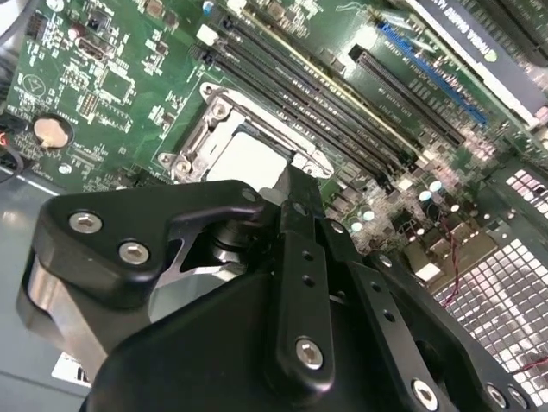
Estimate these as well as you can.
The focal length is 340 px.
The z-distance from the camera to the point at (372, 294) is 0.091 m.
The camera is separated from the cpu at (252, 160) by 0.223 m.
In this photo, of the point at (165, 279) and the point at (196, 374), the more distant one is the point at (165, 279).
